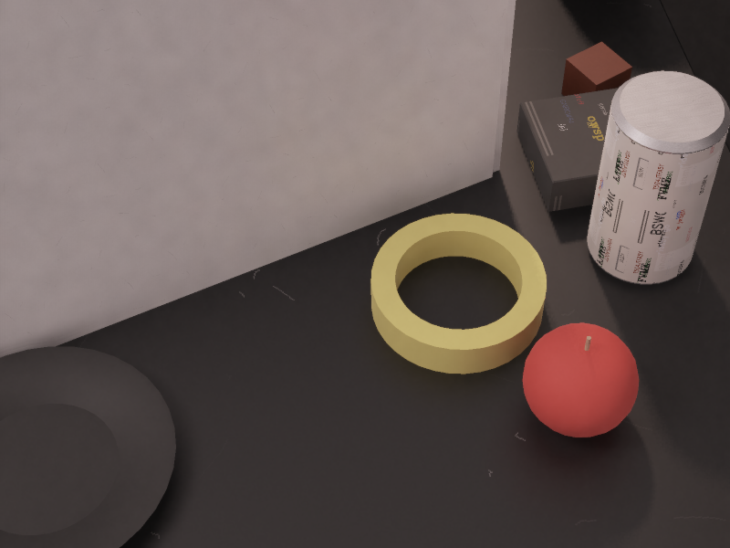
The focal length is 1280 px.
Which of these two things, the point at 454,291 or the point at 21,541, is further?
the point at 454,291

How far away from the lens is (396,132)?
773 mm

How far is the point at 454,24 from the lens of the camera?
73.0 cm

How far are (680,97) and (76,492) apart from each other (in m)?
0.400

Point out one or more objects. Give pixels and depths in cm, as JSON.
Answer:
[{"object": "cube", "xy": [594, 70], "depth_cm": 86.8}, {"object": "can", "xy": [656, 175], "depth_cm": 71.3}]

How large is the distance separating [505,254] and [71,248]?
10.19 inches

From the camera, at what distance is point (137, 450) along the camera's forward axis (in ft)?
2.323

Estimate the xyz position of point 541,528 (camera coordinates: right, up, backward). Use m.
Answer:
(0.095, -0.136, -0.686)

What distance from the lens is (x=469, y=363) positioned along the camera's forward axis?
742 mm

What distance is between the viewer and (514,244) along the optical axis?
781 millimetres

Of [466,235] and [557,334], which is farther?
[466,235]

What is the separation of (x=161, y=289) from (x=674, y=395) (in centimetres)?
31.0

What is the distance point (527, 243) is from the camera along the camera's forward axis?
0.781 meters

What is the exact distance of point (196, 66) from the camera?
663 millimetres

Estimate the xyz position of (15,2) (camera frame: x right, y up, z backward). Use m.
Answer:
(-0.160, 0.124, -0.586)

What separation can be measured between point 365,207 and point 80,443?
230mm

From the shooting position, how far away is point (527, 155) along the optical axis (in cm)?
85.7

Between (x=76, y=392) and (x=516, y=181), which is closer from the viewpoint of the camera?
(x=76, y=392)
